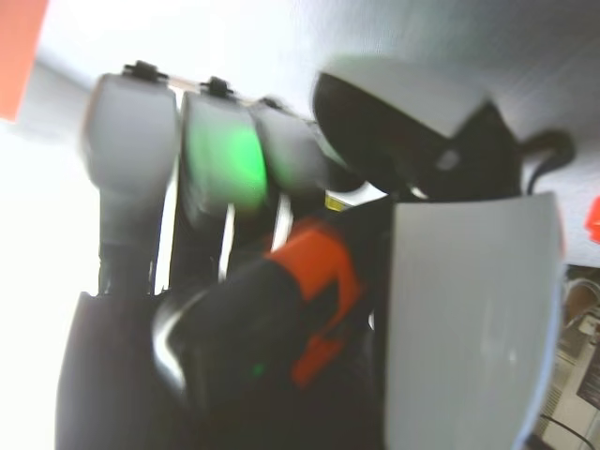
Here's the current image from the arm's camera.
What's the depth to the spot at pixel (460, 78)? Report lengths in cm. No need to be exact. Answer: It's roughly 10 cm from the lens.
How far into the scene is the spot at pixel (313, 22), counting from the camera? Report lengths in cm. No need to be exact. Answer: Approximately 10 cm.
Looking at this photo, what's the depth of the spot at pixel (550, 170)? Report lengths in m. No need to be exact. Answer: It's roughly 0.14 m from the lens.
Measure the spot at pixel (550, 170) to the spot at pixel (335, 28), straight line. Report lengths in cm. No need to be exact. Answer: Roughly 12 cm.
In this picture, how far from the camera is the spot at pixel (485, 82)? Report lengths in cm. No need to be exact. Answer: Maybe 10 cm.
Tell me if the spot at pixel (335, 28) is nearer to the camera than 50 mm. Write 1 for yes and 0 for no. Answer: 0
